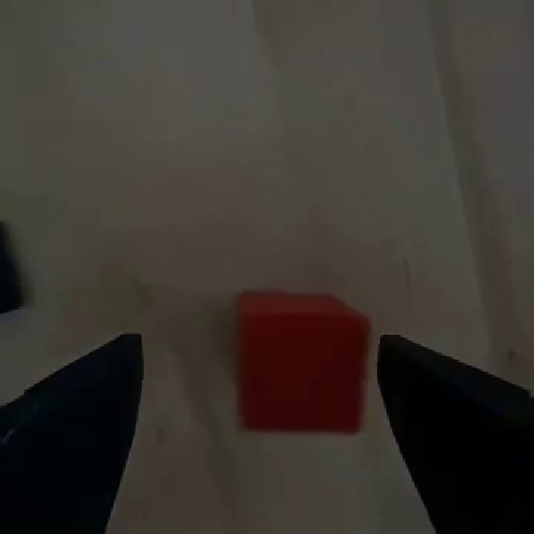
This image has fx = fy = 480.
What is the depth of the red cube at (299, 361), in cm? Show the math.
Physical span ≈ 3.2 cm
Endpoints: (238, 360), (367, 364)
Apparent span = sqrt((367 - 238)^2 + (364 - 360)^2) = 129 px
Depth = focal length * physical span / apparent span = 480 * 3.2 / 129 = 11.9 cm
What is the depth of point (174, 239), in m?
0.14
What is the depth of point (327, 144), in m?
0.14
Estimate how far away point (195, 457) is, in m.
0.15
